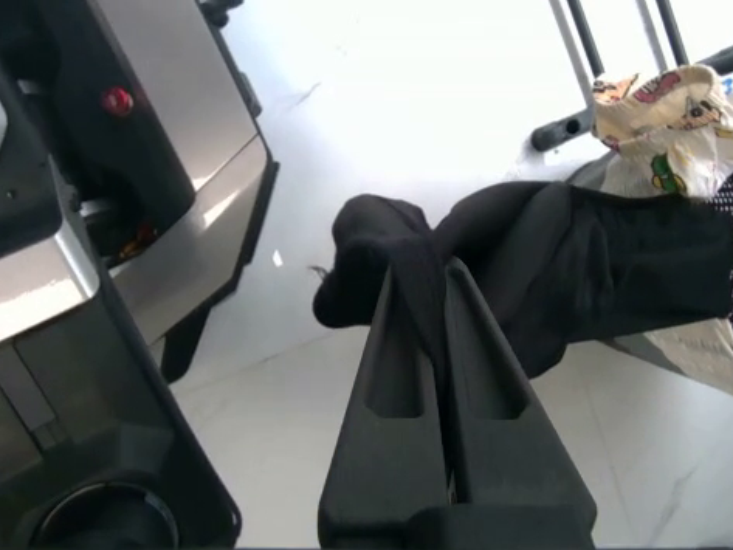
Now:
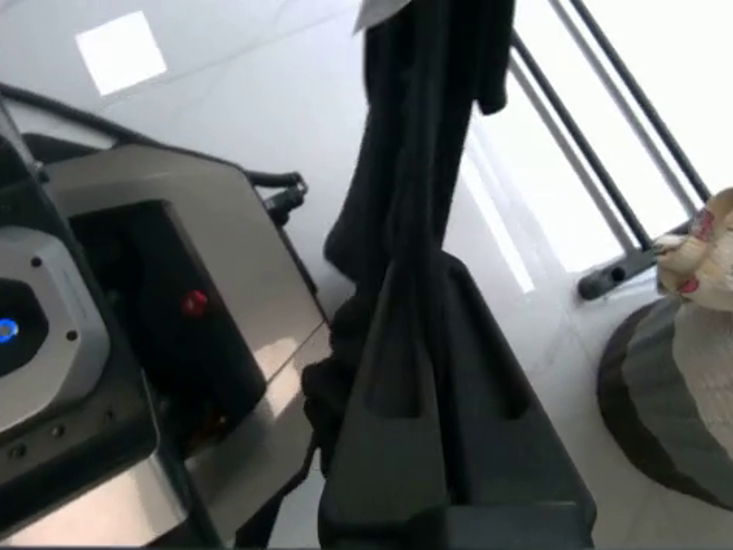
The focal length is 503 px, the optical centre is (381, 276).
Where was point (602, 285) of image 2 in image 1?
[554, 137]
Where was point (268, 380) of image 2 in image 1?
[198, 190]
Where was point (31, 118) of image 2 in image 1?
out of view
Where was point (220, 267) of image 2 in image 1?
[146, 64]
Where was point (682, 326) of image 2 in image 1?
[612, 173]
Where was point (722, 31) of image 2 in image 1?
out of view
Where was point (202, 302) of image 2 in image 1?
[126, 102]
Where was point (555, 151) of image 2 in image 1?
out of view
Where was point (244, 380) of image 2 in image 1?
[171, 189]
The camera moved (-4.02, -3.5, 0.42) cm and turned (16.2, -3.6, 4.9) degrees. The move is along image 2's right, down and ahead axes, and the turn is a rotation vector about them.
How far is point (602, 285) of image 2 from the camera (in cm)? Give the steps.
Match in image 1: (554, 137)
Lens distortion: small
Corrected for the turn = (554, 137) rotated by (-16.2, 3.6, -4.9) degrees = (576, 266)
Parallax in x = 576 − 602 = -26 px
Pixels from centre = 576 − 381 = 195 px
Depth = (focal length × move right − pixels from centre × move ahead) ÷ parallax = (503 × (-4.02) − 195 × 0.42) ÷ (-26) = (-2022.06 − 81.9) ÷ (-26) = -2103.96 ÷ (-26) = 80.9 cm
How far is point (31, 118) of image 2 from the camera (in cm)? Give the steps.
Match in image 1: out of view, so can't triangulate
Depth by eye ≈ 81.9 cm
